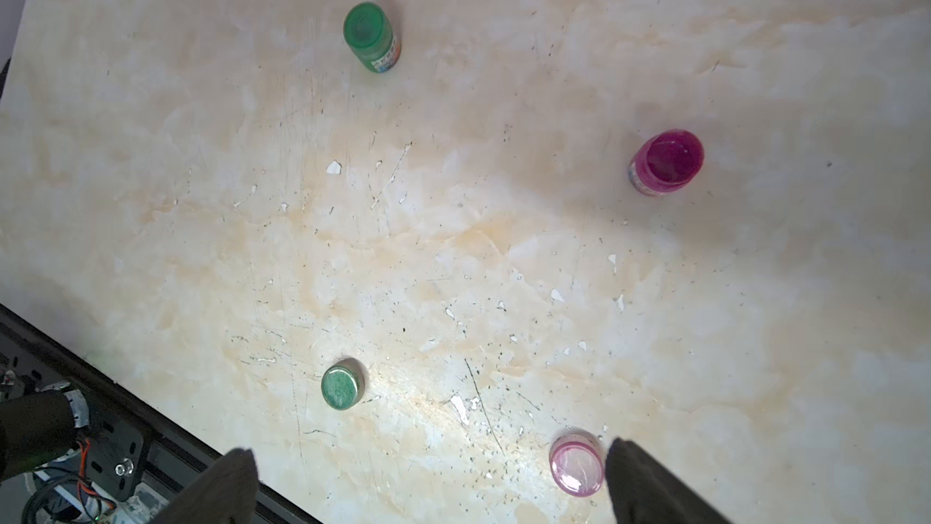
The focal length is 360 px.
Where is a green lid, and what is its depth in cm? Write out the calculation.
Location: (343, 382)
Opposite edges: (333, 366), (351, 405)
Size in pixels = sqrt((351 - 333)^2 + (405 - 366)^2) = 43 px
Real size: about 3.2 cm
Depth = focal length * real size / size in pixels = 360 * 3.2 / 43 = 26.8 cm
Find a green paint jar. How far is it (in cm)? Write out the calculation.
Location: (372, 39)
Opposite edges: (351, 49), (391, 26)
Size in pixels = sqrt((391 - 351)^2 + (49 - 26)^2) = 46 px
Real size: about 3.3 cm
Depth = focal length * real size / size in pixels = 360 * 3.3 / 46 = 25.8 cm
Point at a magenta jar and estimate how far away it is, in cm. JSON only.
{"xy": [667, 160], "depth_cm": 21.6}
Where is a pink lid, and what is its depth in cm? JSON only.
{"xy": [577, 467], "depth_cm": 24.1}
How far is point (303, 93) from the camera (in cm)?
31.5
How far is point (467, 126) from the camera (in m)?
0.276
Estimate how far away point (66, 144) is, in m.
0.392
